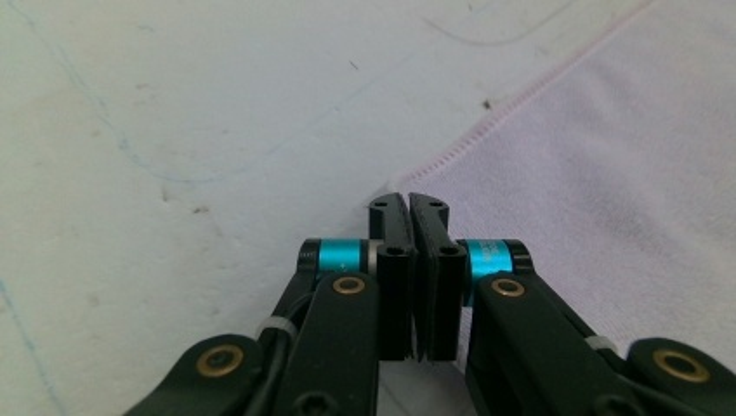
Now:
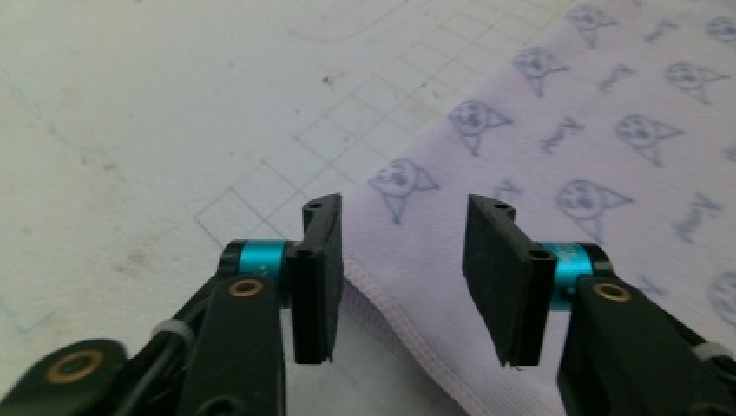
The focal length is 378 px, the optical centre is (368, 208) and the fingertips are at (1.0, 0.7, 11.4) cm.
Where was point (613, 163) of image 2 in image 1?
out of view
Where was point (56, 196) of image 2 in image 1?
[132, 249]
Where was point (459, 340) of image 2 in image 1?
out of view
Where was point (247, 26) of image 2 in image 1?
[370, 11]
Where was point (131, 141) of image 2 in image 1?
[226, 172]
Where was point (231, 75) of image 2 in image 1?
[356, 84]
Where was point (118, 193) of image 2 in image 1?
[214, 253]
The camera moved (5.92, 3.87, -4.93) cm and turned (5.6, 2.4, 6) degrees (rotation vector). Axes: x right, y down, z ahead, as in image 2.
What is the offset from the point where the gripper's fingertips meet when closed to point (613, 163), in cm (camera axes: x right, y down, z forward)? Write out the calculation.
In image 1: out of view, so can't triangulate
Depth: about 17.3 cm
Right of the camera = (x - centre x) * depth / focal length = (613 - 368) * 17.3 / 378 = 11.2 cm
Down from the camera = (y - centre y) * depth / focal length = (163 - 208) * 17.3 / 378 = -2.1 cm
Offset = (right, down, depth) - fingertips = (11.2, -2.1, 17.3) - (1.0, 0.7, 11.4) = (10.2, -2.8, 5.9) cm
Is that point where the fingertips would close? no
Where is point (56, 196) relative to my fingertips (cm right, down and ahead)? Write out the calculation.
In image 1: (132, 249)
Lens distortion: small
With the camera's turn undone = (132, 249) rotated by (-5.6, -2.4, -6) degrees = (112, 315)
Parallax in y = 315 - 196 = 119 px
Pixels from centre = 315 - 208 = 107 px
Depth = (focal length * move down - pixels from centre * move ahead) / parallax = (378 * 3.87 - 107 * (-4.93)) / 119 = (1462.86 - (-527.51)) / 119 = 1990.37 / 119 = 16.7 cm
Right of the camera = (x - centre x) * depth / focal length = (56 - 368) * 16.7 / 378 = -13.8 cm
Down from the camera = (y - centre y) * depth / focal length = (196 - 208) * 16.7 / 378 = -0.5 cm
Offset = (right, down, depth) - fingertips = (-13.8, -0.5, 16.7) - (1.0, 0.7, 11.4) = (-14.8, -1.2, 5.3) cm
Is that point where the fingertips would close? no
